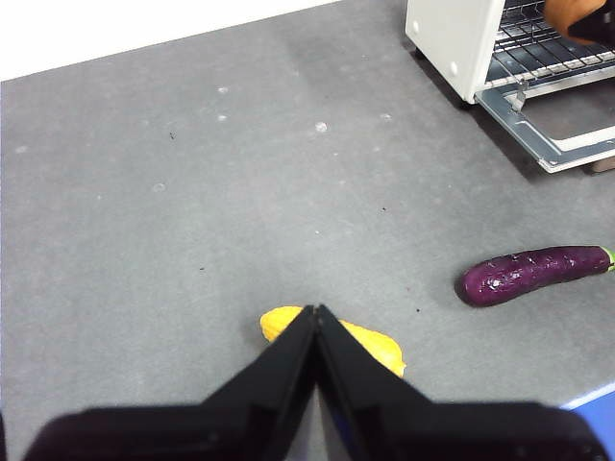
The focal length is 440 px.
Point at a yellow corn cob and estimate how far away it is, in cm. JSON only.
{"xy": [379, 345], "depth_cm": 36.8}
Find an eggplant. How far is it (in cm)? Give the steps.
Location: (501, 279)
Endpoints: (529, 250), (540, 286)
Span in pixels = √((540 − 529)² + (286 − 250)²) = 38 px
Physical span ≈ 3.5 cm
Depth = focal length × physical span / span in pixels = 440 × 3.5 / 38 = 40.5 cm
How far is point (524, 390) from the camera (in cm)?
37.5
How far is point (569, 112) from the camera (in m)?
0.588
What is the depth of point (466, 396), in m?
0.375
